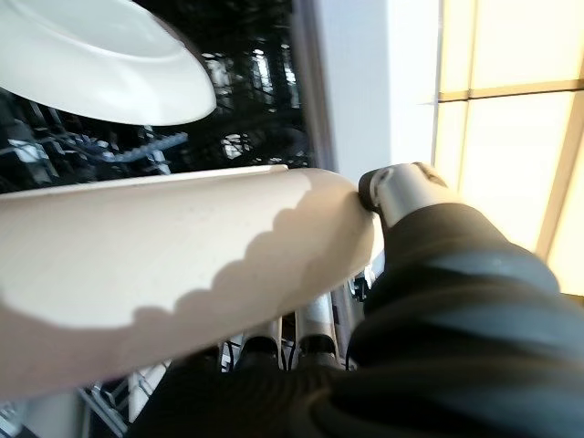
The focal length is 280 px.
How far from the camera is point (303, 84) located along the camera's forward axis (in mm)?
169

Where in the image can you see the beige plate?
[174, 247]
